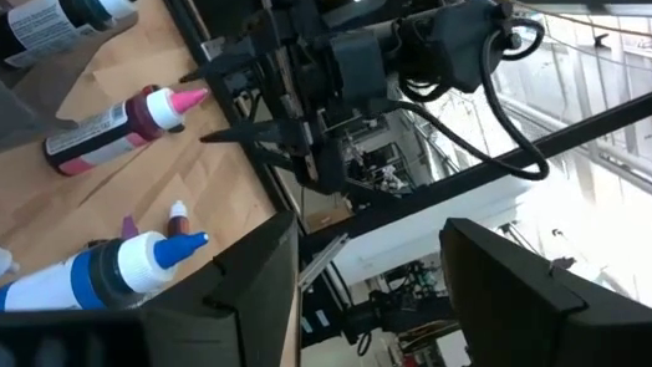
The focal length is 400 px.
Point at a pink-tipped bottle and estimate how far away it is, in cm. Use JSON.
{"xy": [131, 125], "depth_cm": 28.5}
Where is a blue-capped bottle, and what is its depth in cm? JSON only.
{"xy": [106, 278], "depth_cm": 19.3}
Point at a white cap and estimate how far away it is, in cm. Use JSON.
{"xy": [115, 1], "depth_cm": 27.3}
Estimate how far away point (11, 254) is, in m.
0.233
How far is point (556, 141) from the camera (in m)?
0.857
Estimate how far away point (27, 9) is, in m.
0.273
